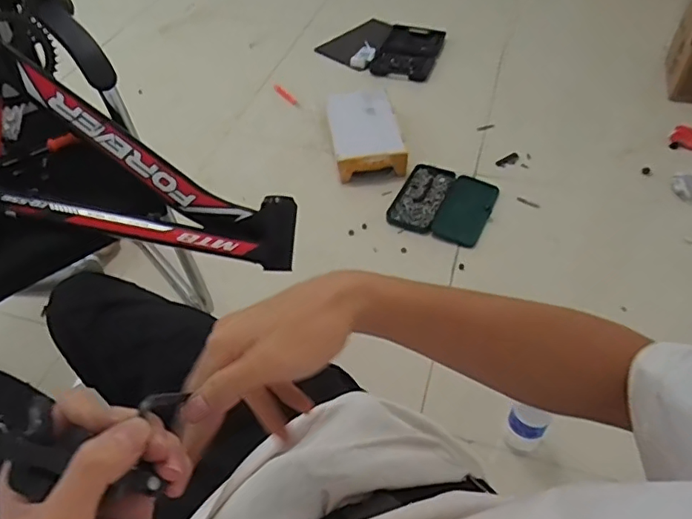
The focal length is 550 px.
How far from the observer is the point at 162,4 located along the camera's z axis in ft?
7.497

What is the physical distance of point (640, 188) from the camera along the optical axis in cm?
150.8

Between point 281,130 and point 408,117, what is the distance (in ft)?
1.203

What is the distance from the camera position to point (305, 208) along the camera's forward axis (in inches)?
57.12

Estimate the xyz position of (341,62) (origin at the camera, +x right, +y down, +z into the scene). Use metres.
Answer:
(-0.017, -0.696, 1.942)

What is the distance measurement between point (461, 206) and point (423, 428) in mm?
1061

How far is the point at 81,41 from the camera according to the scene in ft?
2.674

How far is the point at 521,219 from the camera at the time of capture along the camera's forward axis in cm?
149.7

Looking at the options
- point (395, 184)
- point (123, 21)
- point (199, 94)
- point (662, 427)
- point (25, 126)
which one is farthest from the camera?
point (123, 21)

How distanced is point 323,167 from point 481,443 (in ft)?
2.673

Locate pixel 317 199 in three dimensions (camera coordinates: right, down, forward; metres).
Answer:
(-0.077, -0.158, 1.450)

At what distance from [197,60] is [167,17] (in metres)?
0.352

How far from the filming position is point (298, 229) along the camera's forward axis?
4.743 feet

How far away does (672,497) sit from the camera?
242mm

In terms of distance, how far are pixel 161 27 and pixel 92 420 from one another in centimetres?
225.9

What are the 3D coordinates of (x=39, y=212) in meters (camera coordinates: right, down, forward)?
(-0.453, -0.070, 0.787)

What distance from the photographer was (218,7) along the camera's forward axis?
2253 mm

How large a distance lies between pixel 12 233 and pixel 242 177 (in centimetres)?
80.4

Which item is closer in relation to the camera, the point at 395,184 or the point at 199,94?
the point at 395,184

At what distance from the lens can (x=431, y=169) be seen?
1520mm

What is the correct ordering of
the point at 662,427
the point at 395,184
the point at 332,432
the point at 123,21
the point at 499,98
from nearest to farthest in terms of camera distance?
the point at 662,427 < the point at 332,432 < the point at 395,184 < the point at 499,98 < the point at 123,21

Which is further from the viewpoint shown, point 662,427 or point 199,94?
point 199,94

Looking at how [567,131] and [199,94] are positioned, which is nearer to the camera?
[567,131]
